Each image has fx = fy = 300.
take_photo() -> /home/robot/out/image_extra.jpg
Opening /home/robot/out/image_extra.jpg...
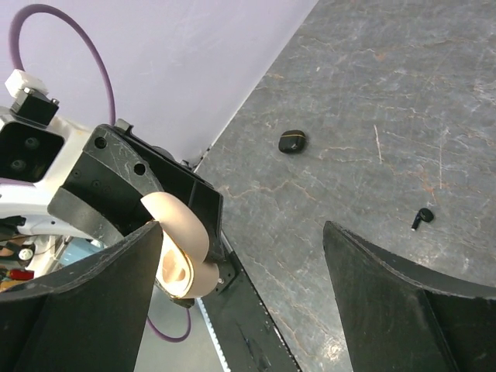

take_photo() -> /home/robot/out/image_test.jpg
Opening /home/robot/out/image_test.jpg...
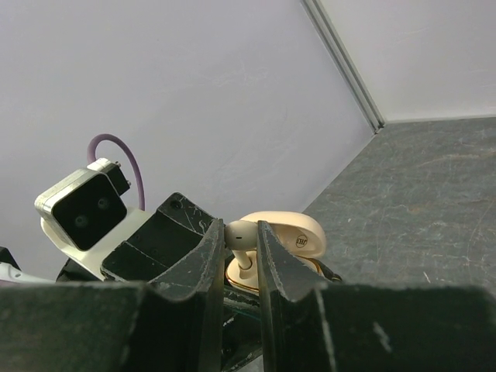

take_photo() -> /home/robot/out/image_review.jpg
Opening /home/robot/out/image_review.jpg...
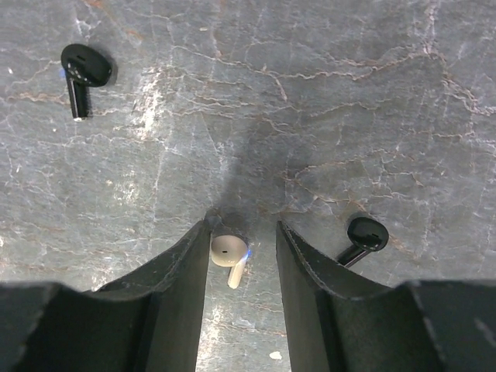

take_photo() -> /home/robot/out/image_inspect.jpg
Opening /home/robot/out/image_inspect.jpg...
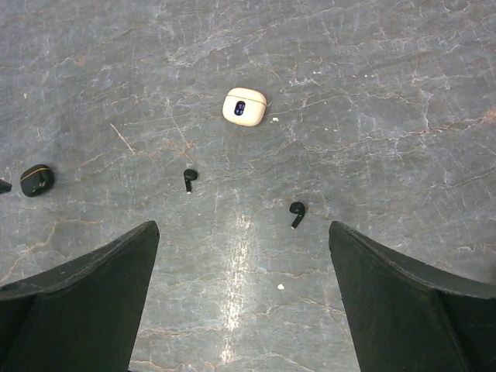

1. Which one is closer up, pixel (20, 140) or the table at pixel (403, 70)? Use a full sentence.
Of pixel (20, 140) and the table at pixel (403, 70), the camera is closer to the table at pixel (403, 70).
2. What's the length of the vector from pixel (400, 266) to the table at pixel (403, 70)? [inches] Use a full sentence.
The straight-line distance between pixel (400, 266) and the table at pixel (403, 70) is 12.9 inches.
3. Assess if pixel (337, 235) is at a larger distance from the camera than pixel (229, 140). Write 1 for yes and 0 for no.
0
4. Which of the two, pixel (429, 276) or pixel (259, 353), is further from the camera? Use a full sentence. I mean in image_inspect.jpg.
Comparing pixel (429, 276) with pixel (259, 353), the object at greater depth is pixel (259, 353).
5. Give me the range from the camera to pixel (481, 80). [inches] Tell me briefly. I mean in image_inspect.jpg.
Looking through the camera, pixel (481, 80) is about 12.5 inches away.
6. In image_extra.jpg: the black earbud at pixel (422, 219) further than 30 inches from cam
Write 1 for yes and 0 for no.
0
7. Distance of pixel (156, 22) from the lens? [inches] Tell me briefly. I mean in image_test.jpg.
Looking through the camera, pixel (156, 22) is about 25.0 inches away.
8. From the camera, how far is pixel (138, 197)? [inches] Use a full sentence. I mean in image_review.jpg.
From the look of it, pixel (138, 197) is 5.8 inches from the camera.
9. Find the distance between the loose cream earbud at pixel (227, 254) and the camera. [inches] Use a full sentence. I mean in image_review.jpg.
The camera sees the loose cream earbud at pixel (227, 254) at a depth of 6.0 inches.
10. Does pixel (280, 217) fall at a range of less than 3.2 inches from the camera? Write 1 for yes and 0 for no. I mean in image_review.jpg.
0
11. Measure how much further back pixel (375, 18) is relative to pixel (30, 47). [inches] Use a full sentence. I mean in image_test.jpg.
The depth offset of pixel (375, 18) relative to pixel (30, 47) is 4.3 inches.
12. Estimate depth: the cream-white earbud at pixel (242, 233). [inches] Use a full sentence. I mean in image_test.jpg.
The depth of the cream-white earbud at pixel (242, 233) is 5.3 inches.
